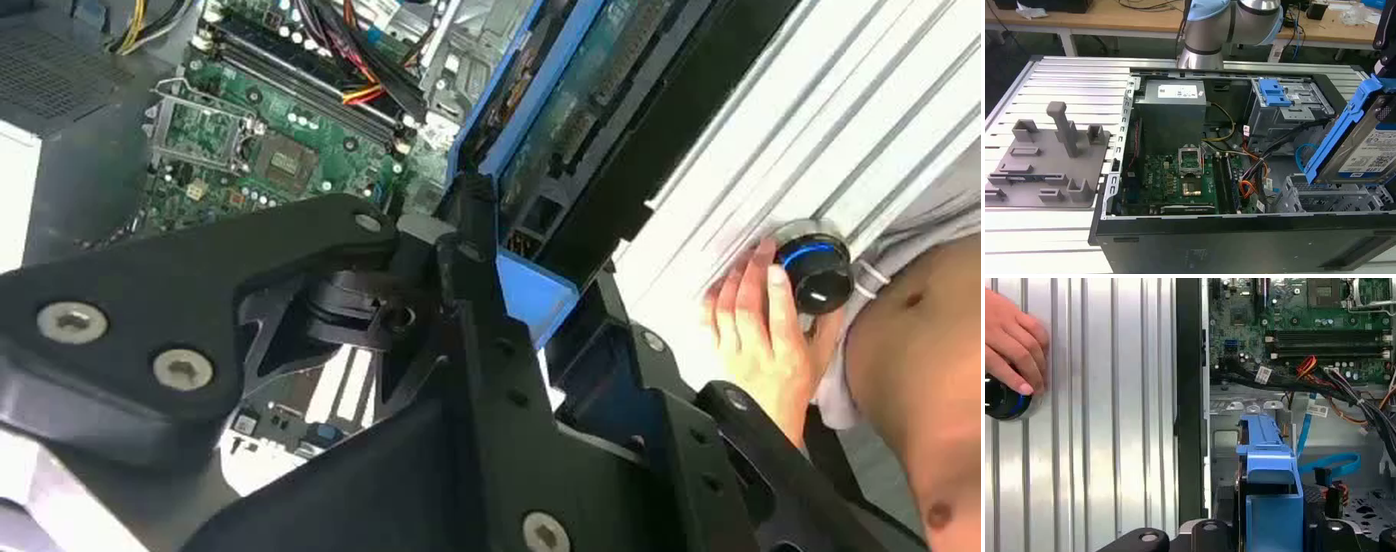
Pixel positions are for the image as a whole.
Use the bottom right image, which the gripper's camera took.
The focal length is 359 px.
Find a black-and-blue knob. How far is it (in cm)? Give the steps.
Position in the image: (999, 397)
Opposite edges: (990, 416), (1006, 385)
Apparent span = √((1006 - 990)² + (416 - 385)²) = 35 px
Actual span ≈ 4.1 cm
Distance from the camera = focal length · actual span / apparent span = 359 · 4.1 / 35 = 42.1 cm
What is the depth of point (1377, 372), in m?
0.459
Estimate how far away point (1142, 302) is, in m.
0.473
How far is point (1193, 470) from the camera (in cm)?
29.7
